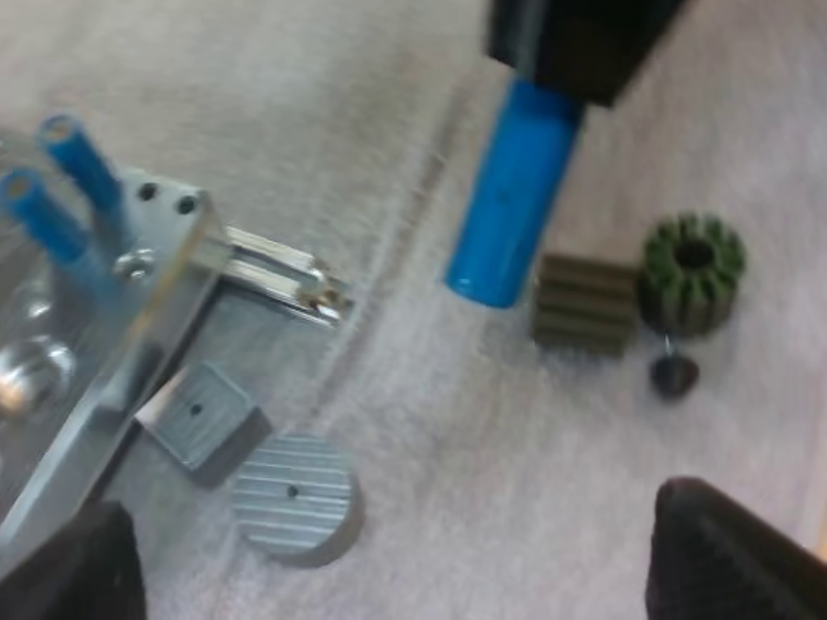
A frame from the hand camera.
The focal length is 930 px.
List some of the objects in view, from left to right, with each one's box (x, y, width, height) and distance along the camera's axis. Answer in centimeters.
1. metal block with holes: [137, 363, 134, 124]; 40.1 cm
2. round grooved metal cylinder: [233, 434, 133, 134]; 37.5 cm
3. ridged brown block: [532, 254, 106, 102]; 38.6 cm
4. green gear: [638, 213, 108, 124]; 38.3 cm
5. small black ball: [650, 353, 49, 48]; 38.6 cm

